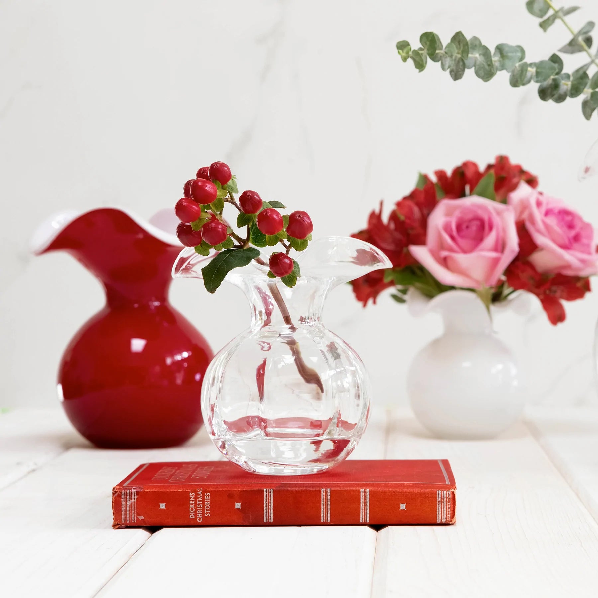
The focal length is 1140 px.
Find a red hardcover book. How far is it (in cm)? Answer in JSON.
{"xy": [287, 496], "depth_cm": 61.8}
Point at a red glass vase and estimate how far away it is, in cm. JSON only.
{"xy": [128, 335], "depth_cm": 83.9}
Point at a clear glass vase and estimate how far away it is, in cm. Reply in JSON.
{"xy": [289, 366], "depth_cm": 63.7}
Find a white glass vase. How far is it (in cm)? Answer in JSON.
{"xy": [463, 371], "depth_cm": 86.7}
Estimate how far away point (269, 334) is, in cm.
65.4
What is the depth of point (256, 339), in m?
0.652
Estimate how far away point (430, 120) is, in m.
1.172
